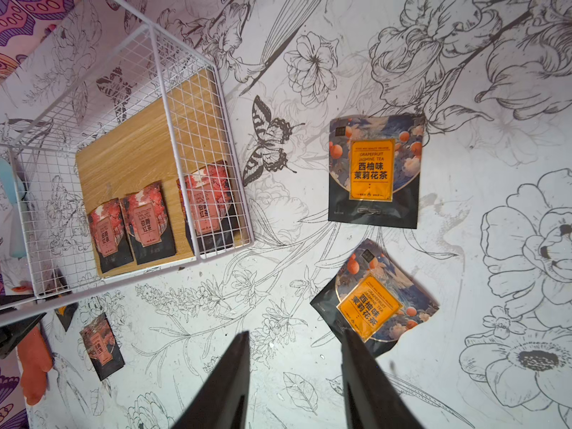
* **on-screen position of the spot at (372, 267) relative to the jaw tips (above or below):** above
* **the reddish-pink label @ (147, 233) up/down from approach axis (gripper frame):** 81 mm down
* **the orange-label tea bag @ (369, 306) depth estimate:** 220 mm
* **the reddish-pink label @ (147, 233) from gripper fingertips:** 300 mm
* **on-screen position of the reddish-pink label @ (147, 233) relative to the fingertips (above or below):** above
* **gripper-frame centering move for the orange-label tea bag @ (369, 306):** 66 mm to the right; 83 mm down
